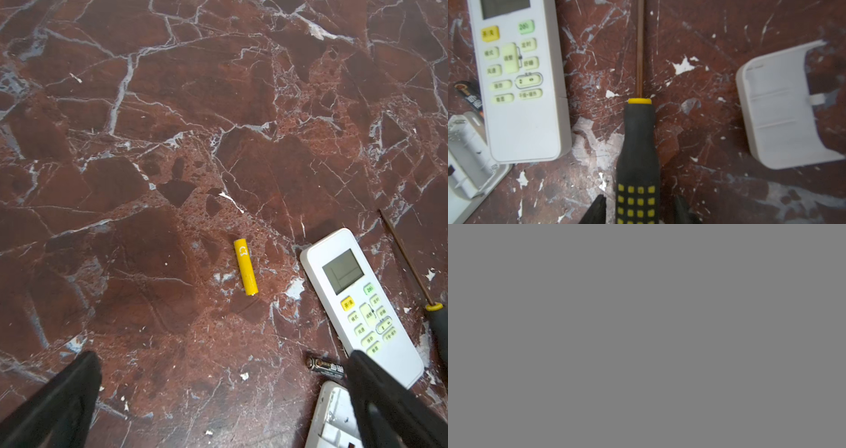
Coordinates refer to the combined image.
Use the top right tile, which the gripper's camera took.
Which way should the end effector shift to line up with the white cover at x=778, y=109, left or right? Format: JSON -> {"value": "right"}
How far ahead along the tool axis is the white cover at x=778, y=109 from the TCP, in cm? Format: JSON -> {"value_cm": 1.3}
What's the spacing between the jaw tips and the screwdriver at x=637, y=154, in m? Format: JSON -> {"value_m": 0.033}
